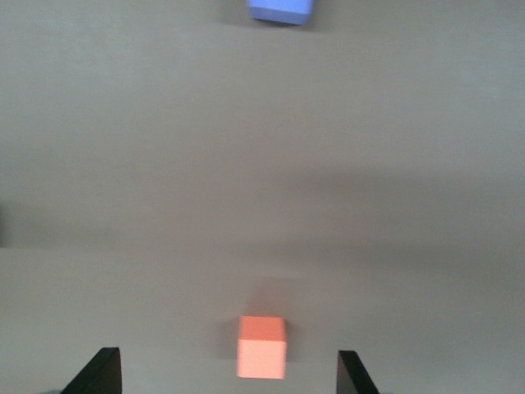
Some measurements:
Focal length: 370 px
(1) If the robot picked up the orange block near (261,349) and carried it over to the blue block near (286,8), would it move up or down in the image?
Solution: up
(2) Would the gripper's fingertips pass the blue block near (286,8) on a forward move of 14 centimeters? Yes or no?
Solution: No
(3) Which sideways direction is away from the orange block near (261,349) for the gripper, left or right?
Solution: left
